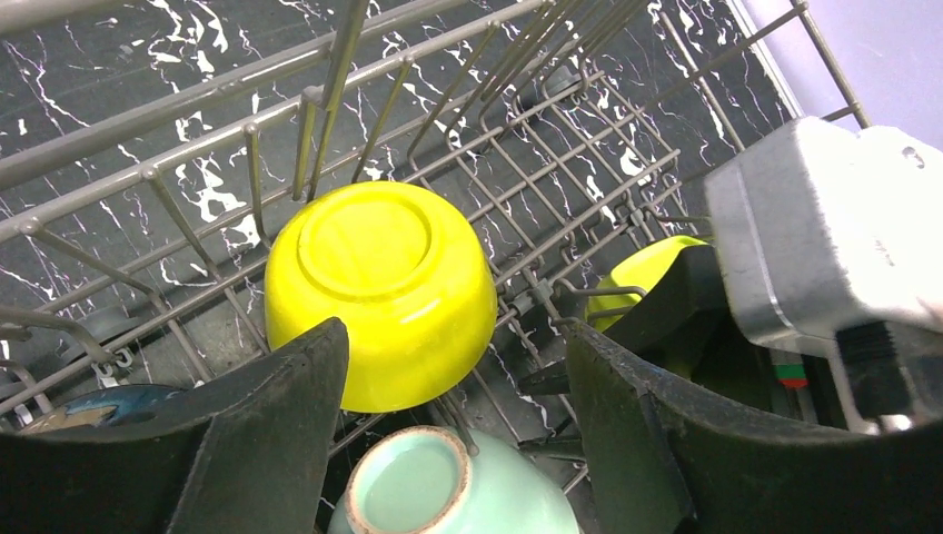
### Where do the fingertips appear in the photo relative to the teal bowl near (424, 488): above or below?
above

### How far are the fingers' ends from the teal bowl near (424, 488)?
0.09 meters

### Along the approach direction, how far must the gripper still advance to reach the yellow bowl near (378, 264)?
0.05 meters

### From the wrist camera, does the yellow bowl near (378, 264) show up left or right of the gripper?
left

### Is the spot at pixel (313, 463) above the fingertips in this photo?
no

